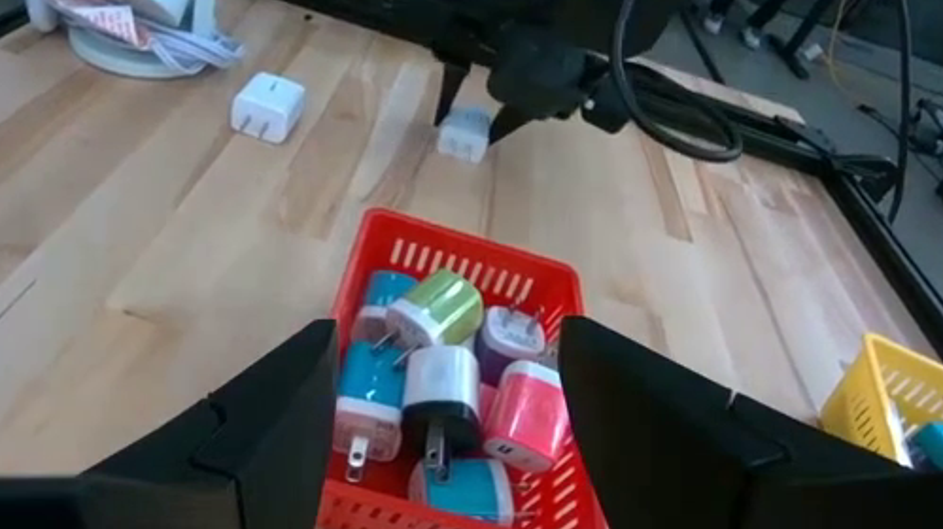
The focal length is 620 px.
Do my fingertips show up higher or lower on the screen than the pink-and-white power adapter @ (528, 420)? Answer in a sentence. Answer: The fingertips are higher in the picture.
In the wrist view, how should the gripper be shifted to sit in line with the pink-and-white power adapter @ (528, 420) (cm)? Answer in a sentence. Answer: Shift it 3.7 centimeters right and 9.2 centimeters down.
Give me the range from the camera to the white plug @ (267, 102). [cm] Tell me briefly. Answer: 41.9 centimeters, roughly.
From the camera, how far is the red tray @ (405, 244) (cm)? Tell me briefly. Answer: About 31.4 centimeters from the camera.
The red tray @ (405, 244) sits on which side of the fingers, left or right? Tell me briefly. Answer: Left, as far as I can tell.
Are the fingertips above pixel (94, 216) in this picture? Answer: No.
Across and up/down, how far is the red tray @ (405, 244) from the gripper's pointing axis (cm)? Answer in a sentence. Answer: Shift 1.1 centimeters left and 5.4 centimeters down.
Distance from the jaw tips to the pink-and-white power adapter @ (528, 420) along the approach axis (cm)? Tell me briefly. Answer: The pink-and-white power adapter @ (528, 420): 10.5 centimeters.
